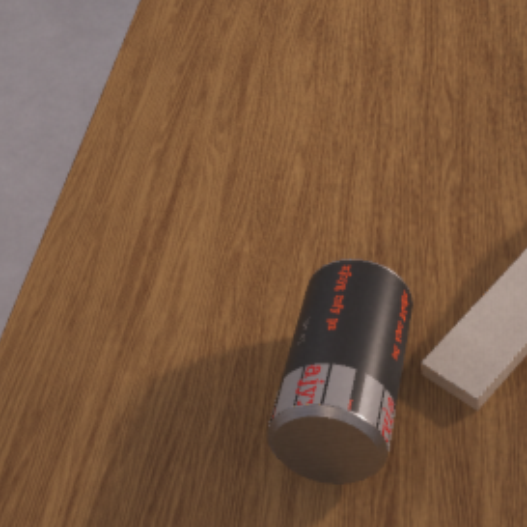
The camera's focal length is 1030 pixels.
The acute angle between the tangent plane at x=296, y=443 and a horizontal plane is 90°.
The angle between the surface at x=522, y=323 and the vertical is 77°.
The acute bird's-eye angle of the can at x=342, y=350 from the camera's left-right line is 77°.
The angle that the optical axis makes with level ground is 43°.
